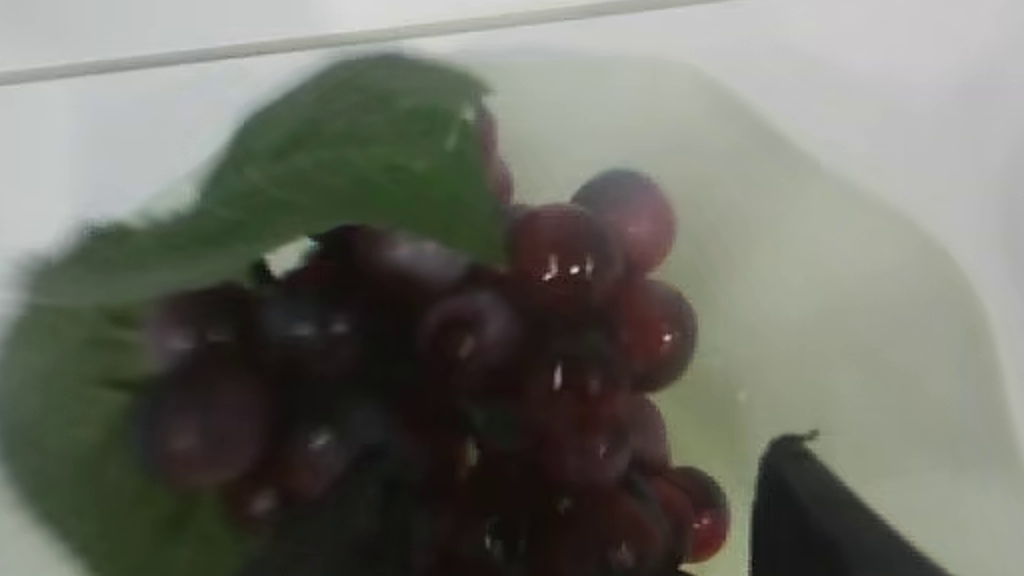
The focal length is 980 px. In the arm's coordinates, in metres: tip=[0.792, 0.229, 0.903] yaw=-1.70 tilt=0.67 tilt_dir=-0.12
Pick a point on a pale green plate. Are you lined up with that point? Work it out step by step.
Pale green plate: pixel (885, 325)
Where the gripper would land if it went straight down: (580, 534)
Error right in the image ~ 0.081 m
Error up in the image ~ 0.054 m
Image right, in the arm's axes = (cos(yaw), sin(yaw)) = (cos(-1.70), sin(-1.70)) = (-0.129, -0.992)
Image up, in the arm's axes = (-sin(yaw), cos(yaw)) = (0.992, -0.129)
Move = error right * image right + error up * image up = 0.081 * (-0.129, -0.992) + 0.054 * (0.992, -0.129) = (0.043, -0.087) m
Target = tip + move = (0.792, 0.229) + (0.043, -0.087) = (0.835, 0.142) m
Distance to move = sqrt(0.043**2 + (-0.087)**2) = 0.097 m
Lined up (within 0.02 m)? 0.097 >= 0.02, so no
